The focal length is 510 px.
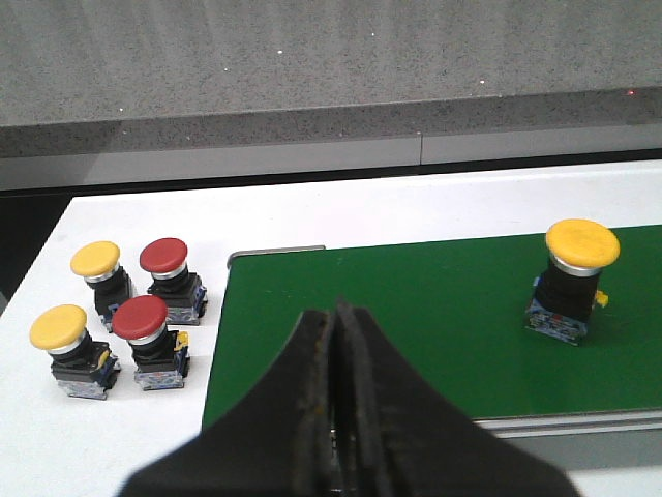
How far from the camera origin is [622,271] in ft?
1.197

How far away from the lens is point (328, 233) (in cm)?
52.5

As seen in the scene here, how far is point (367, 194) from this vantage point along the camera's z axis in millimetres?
569

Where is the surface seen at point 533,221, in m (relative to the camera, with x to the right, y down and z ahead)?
(0.203, -0.005, 0.514)

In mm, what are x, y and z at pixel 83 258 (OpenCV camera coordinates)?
(-200, 26, 411)

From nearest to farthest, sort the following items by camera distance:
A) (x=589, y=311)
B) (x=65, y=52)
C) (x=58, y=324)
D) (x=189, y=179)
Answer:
(x=589, y=311) < (x=58, y=324) < (x=189, y=179) < (x=65, y=52)

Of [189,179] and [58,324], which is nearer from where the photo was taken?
[58,324]

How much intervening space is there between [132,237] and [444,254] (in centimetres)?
33.4

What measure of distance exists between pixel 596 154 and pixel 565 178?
5.7cm

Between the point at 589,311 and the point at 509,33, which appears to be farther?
the point at 509,33

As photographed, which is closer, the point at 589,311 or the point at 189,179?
the point at 589,311

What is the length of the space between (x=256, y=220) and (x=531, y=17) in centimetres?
45.3

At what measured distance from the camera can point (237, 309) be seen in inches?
14.47

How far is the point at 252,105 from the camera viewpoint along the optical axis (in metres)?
0.545

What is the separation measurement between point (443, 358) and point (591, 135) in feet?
1.221

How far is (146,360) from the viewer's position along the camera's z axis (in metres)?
0.375

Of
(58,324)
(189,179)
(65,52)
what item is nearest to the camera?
(58,324)

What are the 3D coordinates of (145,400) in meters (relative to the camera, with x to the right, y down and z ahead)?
(-0.143, 0.134, 0.391)

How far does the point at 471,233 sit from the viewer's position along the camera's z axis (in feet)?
1.669

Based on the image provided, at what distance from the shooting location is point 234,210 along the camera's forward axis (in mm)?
564

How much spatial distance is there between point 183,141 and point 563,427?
0.452 metres

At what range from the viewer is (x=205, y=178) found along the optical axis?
23.79 inches

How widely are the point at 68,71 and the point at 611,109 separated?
638mm
